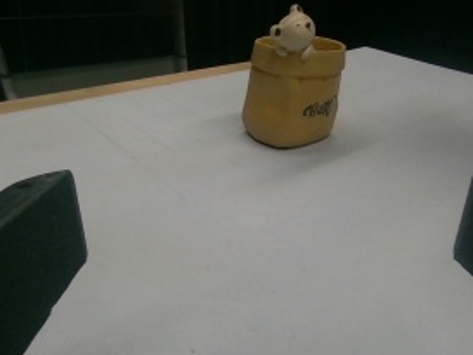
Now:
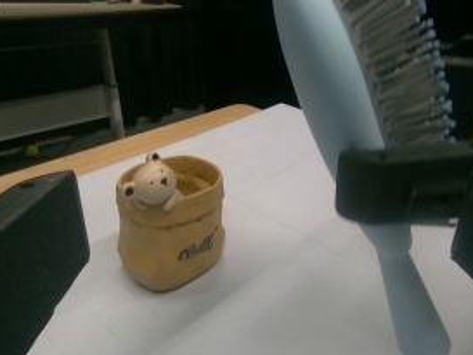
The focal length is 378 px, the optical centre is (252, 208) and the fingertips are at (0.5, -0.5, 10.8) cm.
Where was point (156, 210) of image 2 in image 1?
[295, 58]
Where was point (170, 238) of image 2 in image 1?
[301, 90]
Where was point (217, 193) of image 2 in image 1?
[341, 59]
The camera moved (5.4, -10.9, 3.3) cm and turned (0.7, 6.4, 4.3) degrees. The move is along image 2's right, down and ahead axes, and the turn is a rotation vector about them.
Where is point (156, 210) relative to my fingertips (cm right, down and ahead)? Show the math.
In image 1: (295, 58)
Lens distortion: small
Without the rotation = (295, 58) rotated by (-0.7, -6.4, -4.3) degrees = (241, 63)
Disparity in y = 63 - 210 = -147 px
Pixels from centre = 63 - 208 = -145 px
Depth = (focal length × move down - pixels from centre × move ahead) / disparity = (378 × (-10.9) - (-145) × 3.3) / (-147) = (-4120.2 - (-478.5)) / (-147) = -3641.7 / (-147) = 24.8 cm
Right of the camera = (x - centre x) × depth / focal length = (156 - 252) × 24.8 / 378 = -6.3 cm
Down from the camera = (y - centre y) × depth / focal length = (210 - 208) × 24.8 / 378 = 0.1 cm
Offset = (right, down, depth) - fingertips = (-6.3, 0.1, 24.8) - (0.5, -0.5, 10.8) = (-6.8, 0.6, 14.0) cm
Would the fingertips close on that exact spot? no
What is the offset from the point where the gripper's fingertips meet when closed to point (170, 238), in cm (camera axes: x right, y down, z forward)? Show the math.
In image 1: (301, 90)
Lens distortion: small
Without the rotation = (301, 90) rotated by (-0.7, -6.4, -4.3) degrees = (250, 94)
Disparity in y = 94 - 238 = -144 px
Pixels from centre = 94 - 208 = -114 px
Depth = (focal length × move down - pixels from centre × move ahead) / disparity = (378 × (-10.9) - (-114) × 3.3) / (-144) = (-4120.2 - (-376.2)) / (-144) = -3744 / (-144) = 26.0 cm
Right of the camera = (x - centre x) × depth / focal length = (170 - 252) × 26.0 / 378 = -5.6 cm
Down from the camera = (y - centre y) × depth / focal length = (238 - 208) × 26.0 / 378 = 2.1 cm
Offset = (right, down, depth) - fingertips = (-5.6, 2.1, 26.0) - (0.5, -0.5, 10.8) = (-6.1, 2.6, 15.2) cm
Would the fingertips close on that exact spot? no
